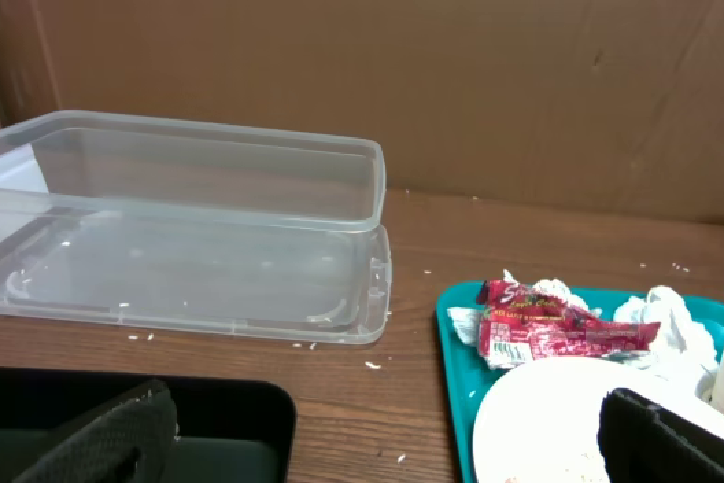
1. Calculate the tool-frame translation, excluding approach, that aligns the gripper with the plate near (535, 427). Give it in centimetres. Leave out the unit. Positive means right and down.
+9.4, +15.7
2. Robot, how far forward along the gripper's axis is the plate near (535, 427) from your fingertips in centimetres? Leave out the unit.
13.6
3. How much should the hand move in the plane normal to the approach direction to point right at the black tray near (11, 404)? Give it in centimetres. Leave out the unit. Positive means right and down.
-21.0, +11.3
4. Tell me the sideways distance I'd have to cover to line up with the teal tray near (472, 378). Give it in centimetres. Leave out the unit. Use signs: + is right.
+6.1
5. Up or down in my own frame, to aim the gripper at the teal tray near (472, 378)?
down
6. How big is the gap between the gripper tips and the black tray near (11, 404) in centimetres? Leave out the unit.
26.2
